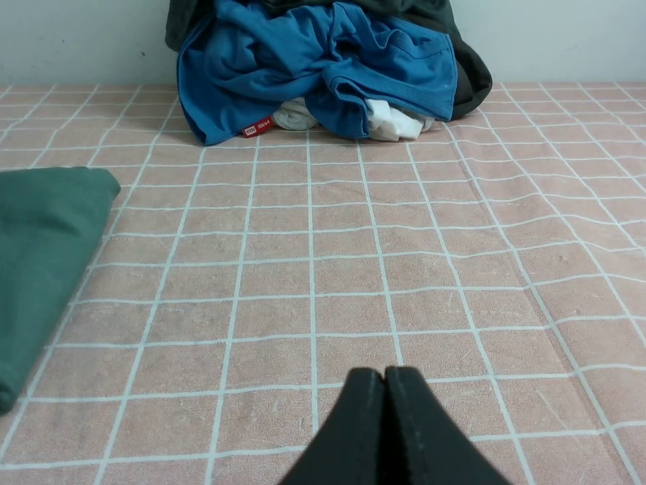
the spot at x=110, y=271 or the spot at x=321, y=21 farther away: The spot at x=321, y=21
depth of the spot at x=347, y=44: 61.6cm
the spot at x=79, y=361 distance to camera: 34.6cm
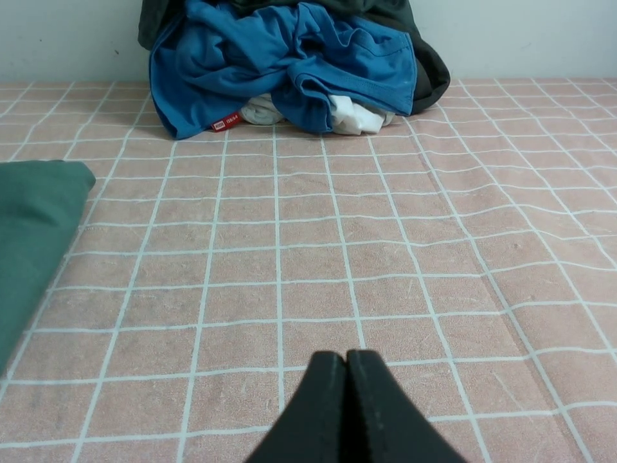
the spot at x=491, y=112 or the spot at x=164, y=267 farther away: The spot at x=491, y=112
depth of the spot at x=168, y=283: 39.1cm
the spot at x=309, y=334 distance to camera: 35.0cm
